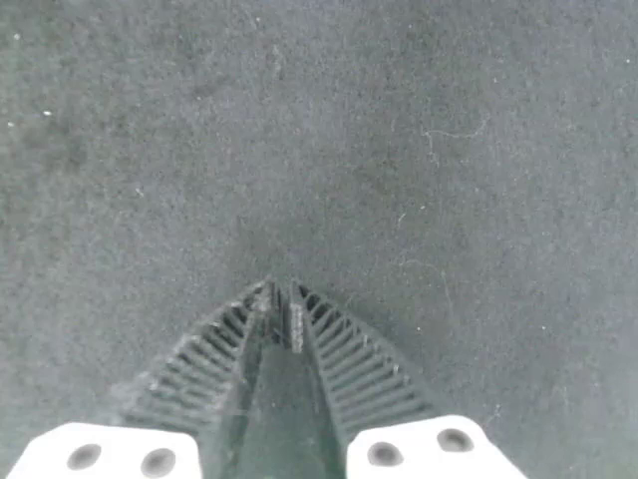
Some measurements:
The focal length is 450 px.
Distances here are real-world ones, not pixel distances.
The point at (x=160, y=411) and the point at (x=424, y=116) sit about 0.111 meters from each other.
The estimated depth of the point at (x=611, y=266) from the camera is 0.158 meters.
The point at (x=424, y=116) is more remote from the camera than the point at (x=160, y=411) by 0.056 meters.
The distance from the camera to the point at (x=498, y=56) comes out to 0.145 meters.
The point at (x=493, y=460) is at a depth of 0.075 meters.
The point at (x=19, y=191) sits 0.124 meters from the camera.
